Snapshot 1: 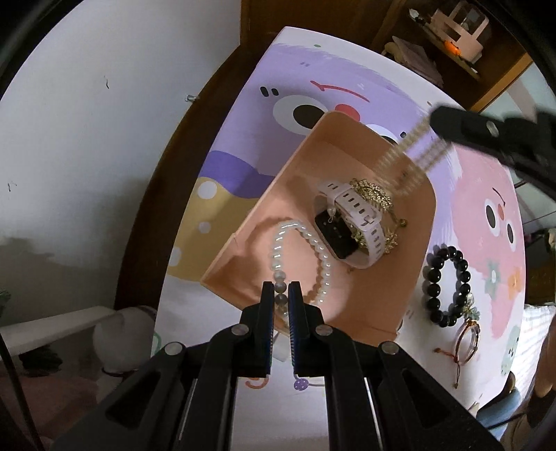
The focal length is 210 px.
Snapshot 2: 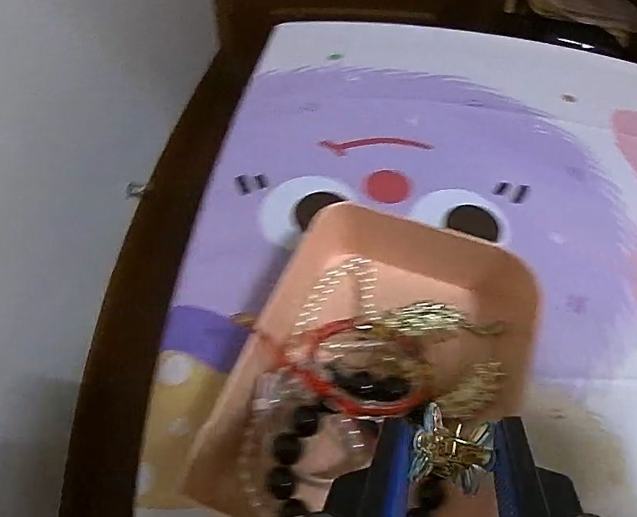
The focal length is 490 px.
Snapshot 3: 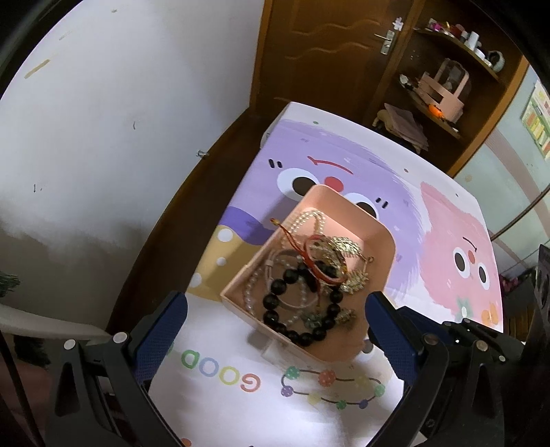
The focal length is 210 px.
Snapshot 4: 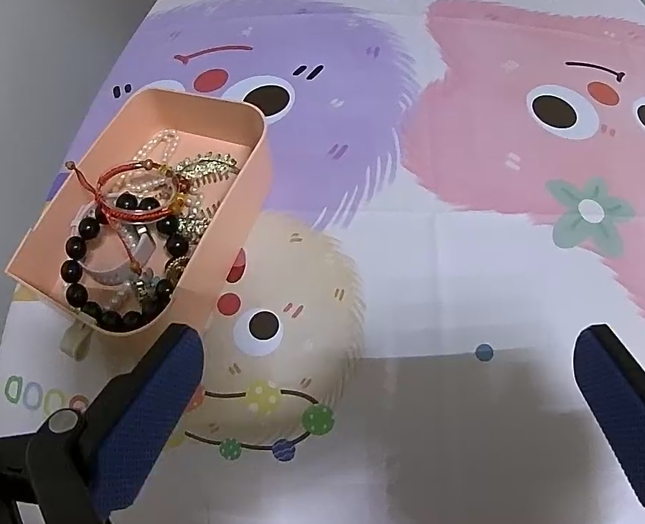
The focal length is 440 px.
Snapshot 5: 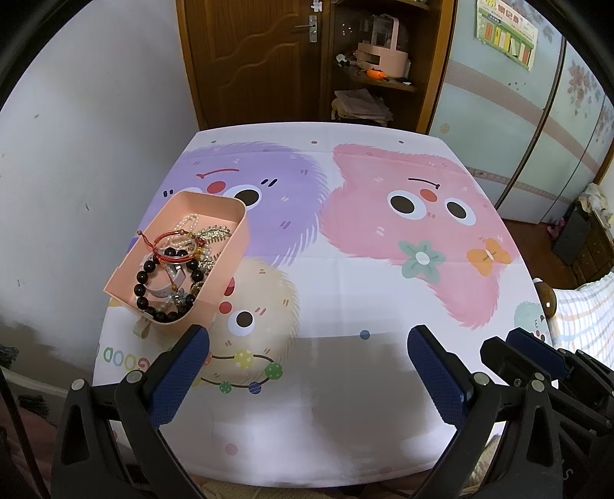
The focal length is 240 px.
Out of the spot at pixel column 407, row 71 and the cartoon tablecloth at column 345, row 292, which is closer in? The cartoon tablecloth at column 345, row 292
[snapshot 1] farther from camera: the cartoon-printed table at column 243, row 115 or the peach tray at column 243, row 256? The cartoon-printed table
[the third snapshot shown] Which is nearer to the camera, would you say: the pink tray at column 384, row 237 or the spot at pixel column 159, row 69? The pink tray at column 384, row 237
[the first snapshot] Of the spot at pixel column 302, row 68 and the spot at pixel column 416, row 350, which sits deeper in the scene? The spot at pixel column 302, row 68
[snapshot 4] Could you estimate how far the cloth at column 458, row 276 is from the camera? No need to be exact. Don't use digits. Two hundred sixty-one millimetres
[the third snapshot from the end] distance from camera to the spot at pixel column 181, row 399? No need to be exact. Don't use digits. One hundred forty-seven millimetres
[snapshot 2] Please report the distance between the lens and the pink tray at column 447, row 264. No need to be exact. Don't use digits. Two hundred seventy-eight millimetres
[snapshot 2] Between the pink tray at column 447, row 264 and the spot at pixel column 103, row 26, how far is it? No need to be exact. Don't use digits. Nine hundred fifty-two millimetres
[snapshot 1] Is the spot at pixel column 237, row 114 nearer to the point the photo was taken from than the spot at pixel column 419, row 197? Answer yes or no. No
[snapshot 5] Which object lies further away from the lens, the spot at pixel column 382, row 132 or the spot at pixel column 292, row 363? The spot at pixel column 382, row 132
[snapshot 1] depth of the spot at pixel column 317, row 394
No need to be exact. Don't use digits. One hundred forty-nine millimetres
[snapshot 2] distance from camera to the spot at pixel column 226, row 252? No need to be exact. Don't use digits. Three hundred eighteen millimetres
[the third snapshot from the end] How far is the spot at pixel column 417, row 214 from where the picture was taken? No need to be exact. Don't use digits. Three hundred twenty-nine millimetres
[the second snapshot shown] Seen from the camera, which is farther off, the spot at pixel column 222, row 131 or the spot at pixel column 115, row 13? The spot at pixel column 222, row 131
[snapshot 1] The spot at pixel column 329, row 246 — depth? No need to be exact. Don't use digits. One hundred seventy-two millimetres
